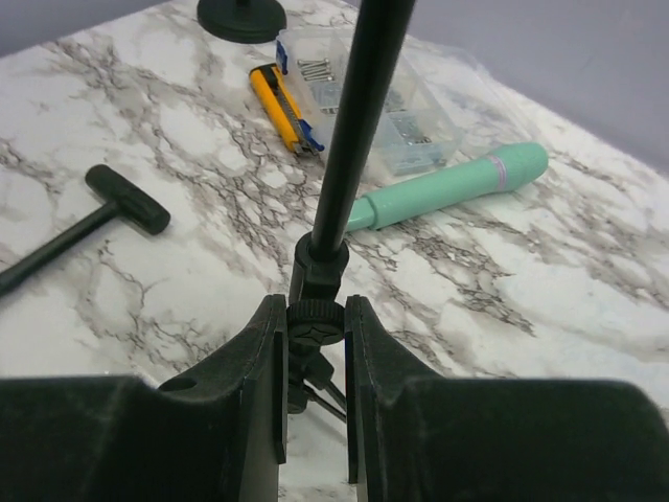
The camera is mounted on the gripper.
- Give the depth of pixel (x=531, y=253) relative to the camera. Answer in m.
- about 0.378 m
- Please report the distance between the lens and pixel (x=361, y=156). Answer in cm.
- about 10.4 cm
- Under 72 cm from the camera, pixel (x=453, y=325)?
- yep
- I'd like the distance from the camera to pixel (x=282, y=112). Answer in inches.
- about 15.8 in
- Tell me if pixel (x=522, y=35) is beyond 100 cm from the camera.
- nope
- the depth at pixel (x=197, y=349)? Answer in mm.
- about 273 mm
